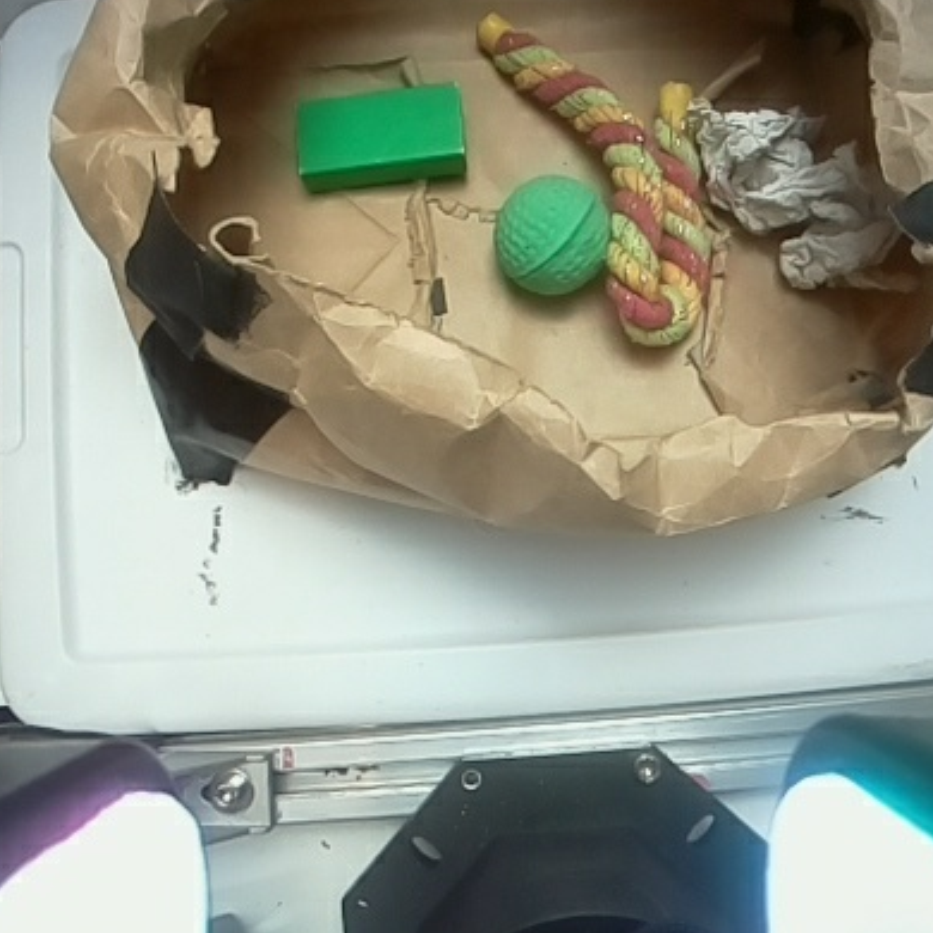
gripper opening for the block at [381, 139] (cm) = 3.5
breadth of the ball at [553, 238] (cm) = 3.9
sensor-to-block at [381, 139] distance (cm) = 28.8
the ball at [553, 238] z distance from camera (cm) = 26.4
